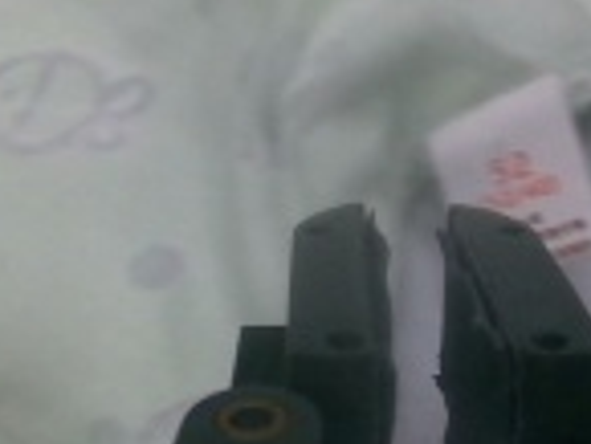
Seen from the camera, the white label seen at (523, 169) lies at a depth of 12.2 centimetres.
Going straight from the surface at (535, 409) to the white label seen at (523, 169) covers 5.6 centimetres.
The 3D distance between the surface at (307, 315) and the surface at (430, 169) comes to 5.6 centimetres.
From the look of it, the surface at (430, 169) is 13.2 centimetres from the camera.
Comparing how far the surface at (307, 315) and the surface at (238, 91) are from the camera, the farther is the surface at (238, 91).
The surface at (10, 433) sits 10.2 centimetres from the camera.
